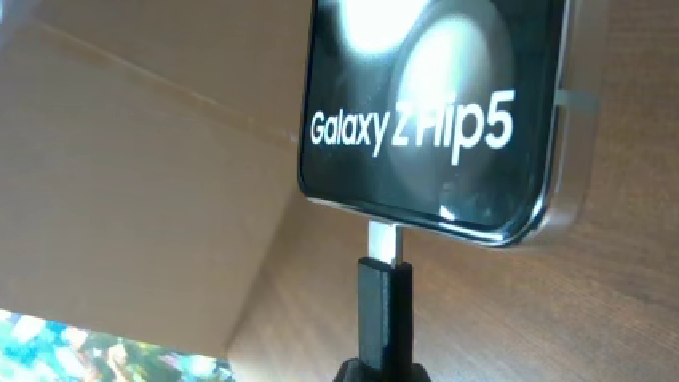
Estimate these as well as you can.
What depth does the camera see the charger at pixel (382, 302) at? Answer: 3.5 in
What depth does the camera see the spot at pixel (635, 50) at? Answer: 14.8 in
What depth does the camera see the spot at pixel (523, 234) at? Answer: 2.4 in
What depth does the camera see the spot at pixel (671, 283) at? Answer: 11.4 in
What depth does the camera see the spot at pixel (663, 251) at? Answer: 11.8 in
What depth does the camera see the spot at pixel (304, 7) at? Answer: 34.6 in
